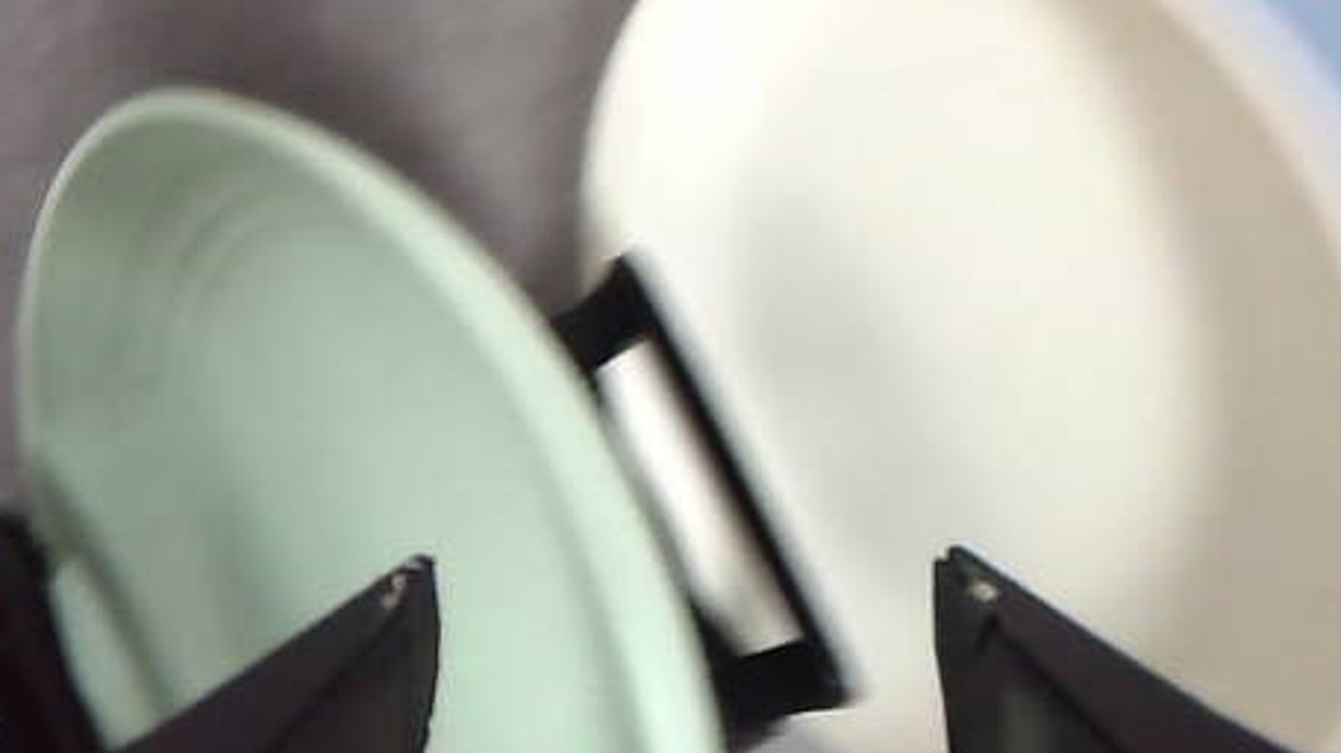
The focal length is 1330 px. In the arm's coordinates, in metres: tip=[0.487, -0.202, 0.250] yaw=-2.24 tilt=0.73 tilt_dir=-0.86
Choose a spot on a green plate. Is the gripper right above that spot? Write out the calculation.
Green plate: pixel (292, 392)
Where the gripper would land: (626, 702)
Error right in the picture ≈ -0.056 m
Error up in the picture ≈ 0.063 m
Picture right, in the arm's axes = (cos(yaw), sin(yaw)) = (cos(-2.24), sin(-2.24)) = (-0.620, -0.784)
Picture up, in the arm's axes = (-sin(yaw), cos(yaw)) = (0.784, -0.620)
Move = error right × picture right + error up × picture up = -0.056 × (-0.620, -0.784) + 0.063 × (0.784, -0.620) = (0.084, 0.005) m
Target = tip + move = (0.487, -0.202) + (0.084, 0.005) = (0.571, -0.197) m
Distance to move = √(0.084² + 0.005²) = 0.084 m
Lined up (within 0.02 m)? 0.084 ≥ 0.02, so no
